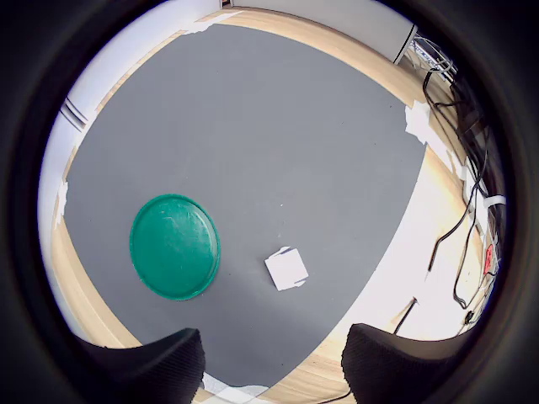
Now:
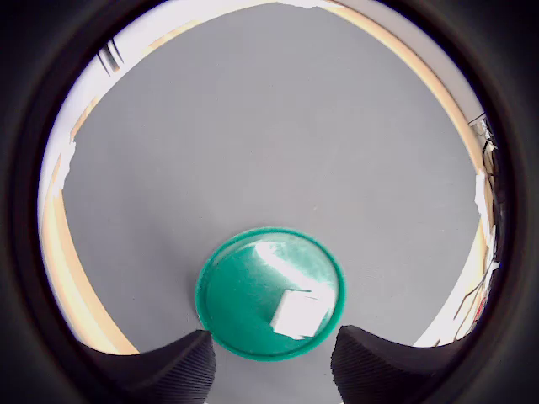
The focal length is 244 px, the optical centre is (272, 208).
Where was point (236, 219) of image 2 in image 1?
[145, 197]
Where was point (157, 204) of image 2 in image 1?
[111, 201]
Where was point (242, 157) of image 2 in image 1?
[146, 160]
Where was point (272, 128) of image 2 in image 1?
[160, 136]
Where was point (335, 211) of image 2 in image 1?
[200, 175]
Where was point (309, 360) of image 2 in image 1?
[214, 303]
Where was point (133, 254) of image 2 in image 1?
[103, 236]
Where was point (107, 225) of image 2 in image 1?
[90, 224]
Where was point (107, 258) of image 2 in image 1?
[91, 245]
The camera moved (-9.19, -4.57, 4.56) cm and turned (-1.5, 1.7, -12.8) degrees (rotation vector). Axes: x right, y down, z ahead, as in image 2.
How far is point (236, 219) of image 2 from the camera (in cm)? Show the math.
In image 1: (145, 197)
Lens distortion: too large to triangulate
Estimated depth ≈ 13.3 cm
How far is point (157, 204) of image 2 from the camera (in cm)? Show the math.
In image 1: (111, 201)
Lens distortion: too large to triangulate
Estimated depth ≈ 13.0 cm
